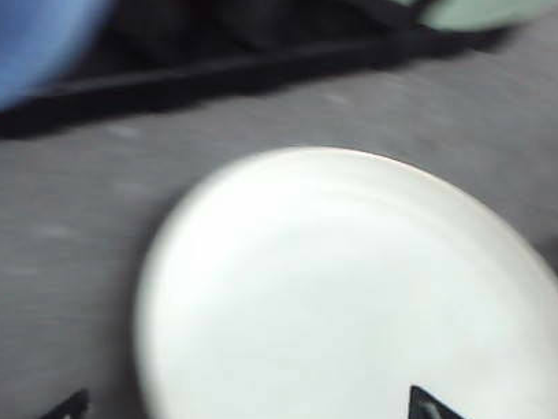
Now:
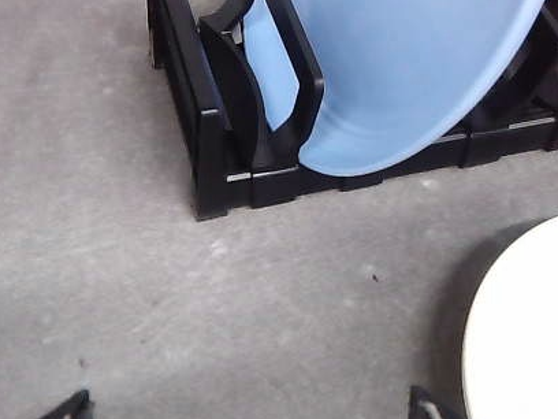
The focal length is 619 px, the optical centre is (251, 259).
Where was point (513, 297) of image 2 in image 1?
[204, 248]
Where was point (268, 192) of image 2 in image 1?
out of view
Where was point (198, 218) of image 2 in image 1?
out of view
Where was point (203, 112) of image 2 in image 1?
out of view
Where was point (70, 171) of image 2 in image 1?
out of view
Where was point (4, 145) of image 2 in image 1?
out of view
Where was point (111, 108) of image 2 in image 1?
out of view
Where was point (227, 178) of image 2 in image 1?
out of view
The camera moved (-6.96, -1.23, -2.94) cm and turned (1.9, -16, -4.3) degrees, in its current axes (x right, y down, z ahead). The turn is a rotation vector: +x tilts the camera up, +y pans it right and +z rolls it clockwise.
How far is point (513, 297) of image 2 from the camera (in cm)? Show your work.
Match in image 1: (204, 248)
Lens distortion: small
Corrected for the turn = (204, 248) rotated by (-1.9, 16, 4.3) degrees = (379, 272)
Shift in x = 379 - 513 = -134 px
Pixels from centre = 379 - 251 = 128 px
Depth = (focal length × move right - pixels from centre × move ahead) / shift = (619 × (-6.96) - 128 × (-2.94)) / (-134) = (-4308.24 - (-376.32)) / (-134) = -3931.92 / (-134) = 29.3 cm
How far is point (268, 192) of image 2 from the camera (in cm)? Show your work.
Match in image 1: out of view, so can't triangulate
Depth by eye ≈ 32.2 cm
